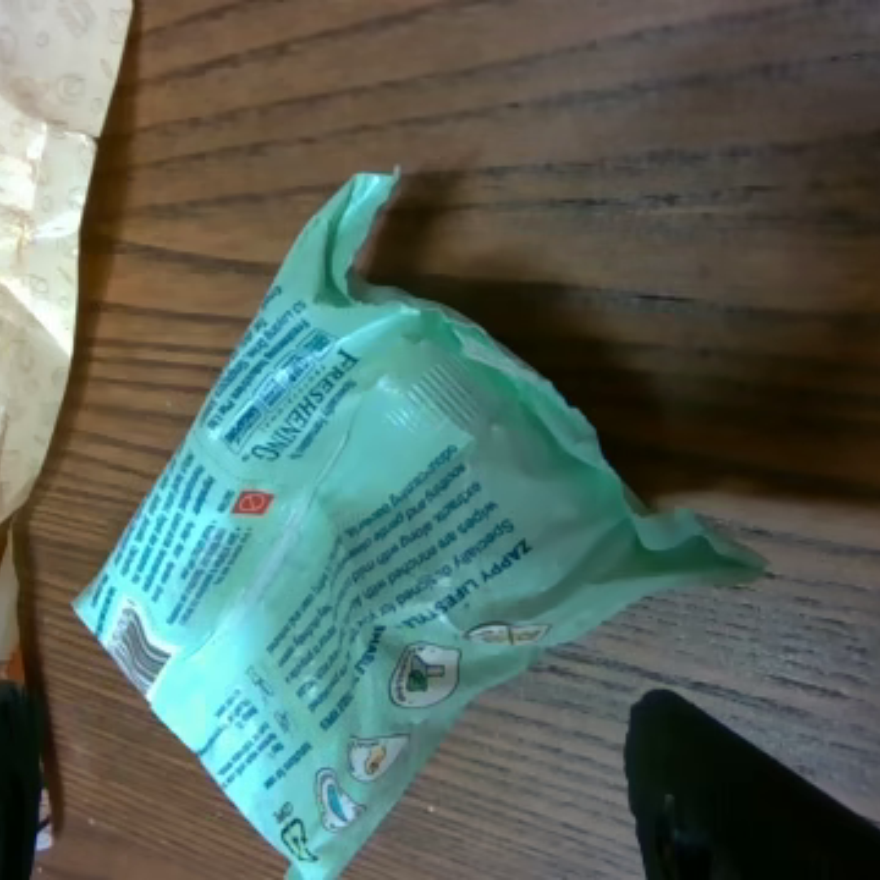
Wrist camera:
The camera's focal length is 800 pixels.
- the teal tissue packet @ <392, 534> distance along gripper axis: 0.018 m
